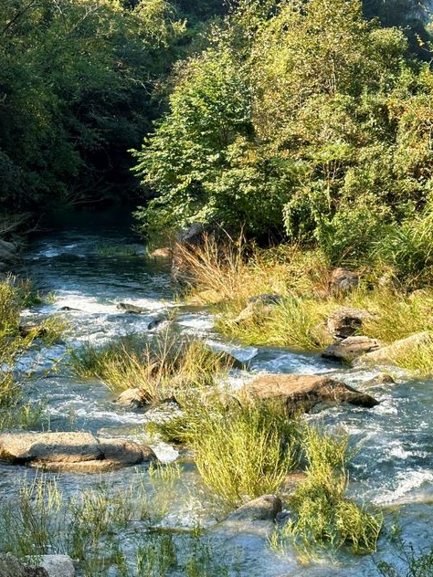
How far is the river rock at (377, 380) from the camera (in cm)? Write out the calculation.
Opposite edges: (363, 384), (395, 381)
Actual size ~ 40.6 cm
Apparent size = sqrt((395 - 363)**2 + (384 - 381)**2) = 32 px
Focal length ~ 830 px
Distance = focal length * actual size / apparent size = 830 * 40.6 / 32 = 1053.1 cm
